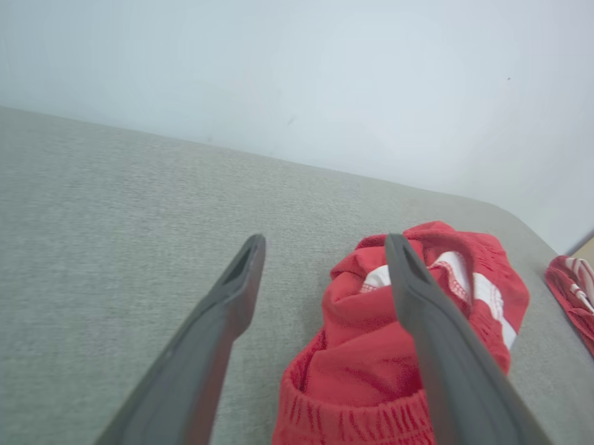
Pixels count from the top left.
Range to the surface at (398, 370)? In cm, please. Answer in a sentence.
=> Seen from the camera, the surface at (398, 370) lies at a depth of 12.7 cm.
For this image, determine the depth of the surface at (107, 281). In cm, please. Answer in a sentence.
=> In camera coordinates, the surface at (107, 281) has a depth of 17.1 cm.
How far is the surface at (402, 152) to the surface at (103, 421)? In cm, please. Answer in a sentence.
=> The surface at (402, 152) and the surface at (103, 421) sit about 60.0 cm from each other.
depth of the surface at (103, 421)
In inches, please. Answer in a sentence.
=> The camera is separated from the surface at (103, 421) by 4.9 in.
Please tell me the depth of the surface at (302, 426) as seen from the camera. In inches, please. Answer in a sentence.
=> The camera sees the surface at (302, 426) at a depth of 4.8 in.
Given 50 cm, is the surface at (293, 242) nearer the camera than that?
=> Yep.
